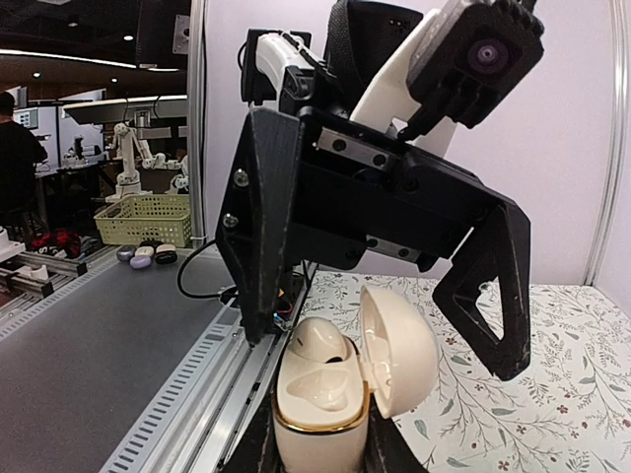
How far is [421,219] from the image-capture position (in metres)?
0.156

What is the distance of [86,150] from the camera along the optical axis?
3214mm

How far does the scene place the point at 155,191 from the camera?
1217 millimetres

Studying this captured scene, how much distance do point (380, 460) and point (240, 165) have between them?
10.5 centimetres

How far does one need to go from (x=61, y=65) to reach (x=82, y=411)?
5.413m

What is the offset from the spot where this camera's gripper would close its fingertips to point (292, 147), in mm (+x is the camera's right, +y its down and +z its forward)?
(-9, -81, 14)

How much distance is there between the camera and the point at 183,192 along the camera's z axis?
3.761ft

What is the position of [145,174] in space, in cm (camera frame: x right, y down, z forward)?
(-68.1, -23.7, 120.7)

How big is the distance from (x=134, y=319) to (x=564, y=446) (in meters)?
0.644

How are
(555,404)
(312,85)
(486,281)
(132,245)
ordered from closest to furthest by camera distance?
(486,281) < (312,85) < (555,404) < (132,245)

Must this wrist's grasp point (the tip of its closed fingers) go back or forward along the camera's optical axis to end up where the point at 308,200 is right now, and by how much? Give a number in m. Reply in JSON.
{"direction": "forward", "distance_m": 0.059}

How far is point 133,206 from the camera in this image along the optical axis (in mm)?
972

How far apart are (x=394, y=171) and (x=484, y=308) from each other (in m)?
0.539

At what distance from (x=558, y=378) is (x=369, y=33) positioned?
1.625 ft

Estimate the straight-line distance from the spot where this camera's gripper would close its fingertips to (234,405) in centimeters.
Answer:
31.0

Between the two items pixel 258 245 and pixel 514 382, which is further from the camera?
pixel 514 382

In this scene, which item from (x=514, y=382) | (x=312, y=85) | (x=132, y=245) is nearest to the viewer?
(x=312, y=85)

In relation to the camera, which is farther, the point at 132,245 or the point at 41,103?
the point at 41,103

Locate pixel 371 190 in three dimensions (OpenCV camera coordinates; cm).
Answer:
(2.4, -2.0, 14.8)

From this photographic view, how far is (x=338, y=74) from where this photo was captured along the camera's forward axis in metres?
0.191

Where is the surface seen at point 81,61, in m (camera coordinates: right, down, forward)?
(-3.436, -2.526, 3.622)

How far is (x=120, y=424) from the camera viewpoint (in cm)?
29.2

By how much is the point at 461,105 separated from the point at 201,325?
49.4cm

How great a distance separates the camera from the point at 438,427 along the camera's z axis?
1.047 feet

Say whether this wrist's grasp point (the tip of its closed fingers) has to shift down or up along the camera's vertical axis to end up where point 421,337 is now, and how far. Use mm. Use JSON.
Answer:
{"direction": "up", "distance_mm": 27}

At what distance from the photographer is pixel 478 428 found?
310 mm

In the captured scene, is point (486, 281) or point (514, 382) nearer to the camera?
point (486, 281)
